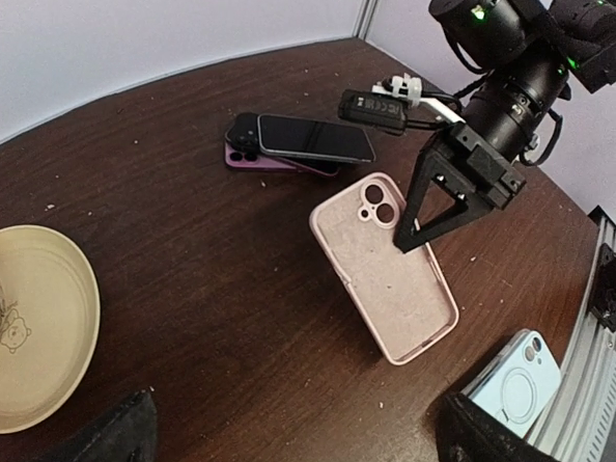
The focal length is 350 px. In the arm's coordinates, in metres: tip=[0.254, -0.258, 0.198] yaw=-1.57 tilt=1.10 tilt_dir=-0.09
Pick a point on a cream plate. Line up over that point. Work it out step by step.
Cream plate: at (33, 371)
Where the gripper would land: (256, 449)
Error right in the image ~ -0.197 m
Error up in the image ~ 0.032 m
Image right, in the arm's axes = (cos(yaw), sin(yaw)) = (cos(-1.57), sin(-1.57)) = (0.001, -1.000)
Image up, in the arm's axes = (-sin(yaw), cos(yaw)) = (1.000, 0.001)
Move = error right * image right + error up * image up = -0.197 * (0.001, -1.000) + 0.032 * (1.000, 0.001) = (0.032, 0.197) m
Target = tip + move = (0.254, -0.258) + (0.032, 0.197) = (0.286, -0.061) m
Length of the move = sqrt(0.032**2 + 0.197**2) = 0.200 m
Lined up before moving (within 0.02 m)? 0.200 >= 0.02, so no
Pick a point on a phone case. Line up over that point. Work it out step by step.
Phone case: at (398, 289)
Where the gripper would land: (256, 449)
Error right in the image ~ 0.104 m
Error up in the image ~ 0.119 m
Image right, in the arm's axes = (cos(yaw), sin(yaw)) = (cos(-1.57), sin(-1.57)) = (0.001, -1.000)
Image up, in the arm's axes = (-sin(yaw), cos(yaw)) = (1.000, 0.001)
Move = error right * image right + error up * image up = 0.104 * (0.001, -1.000) + 0.119 * (1.000, 0.001) = (0.119, -0.104) m
Target = tip + move = (0.254, -0.258) + (0.119, -0.104) = (0.373, -0.362) m
Length of the move = sqrt(0.119**2 + (-0.104)**2) = 0.158 m
Lined up before moving (within 0.02 m)? 0.158 >= 0.02, so no
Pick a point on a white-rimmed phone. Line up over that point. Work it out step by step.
White-rimmed phone: at (513, 389)
Where the gripper would land: (256, 449)
Error right in the image ~ 0.235 m
Error up in the image ~ 0.034 m
Image right, in the arm's axes = (cos(yaw), sin(yaw)) = (cos(-1.57), sin(-1.57)) = (0.001, -1.000)
Image up, in the arm's axes = (-sin(yaw), cos(yaw)) = (1.000, 0.001)
Move = error right * image right + error up * image up = 0.235 * (0.001, -1.000) + 0.034 * (1.000, 0.001) = (0.034, -0.235) m
Target = tip + move = (0.254, -0.258) + (0.034, -0.235) = (0.288, -0.493) m
Length of the move = sqrt(0.034**2 + (-0.235)**2) = 0.237 m
Lined up before moving (within 0.02 m)? 0.237 >= 0.02, so no
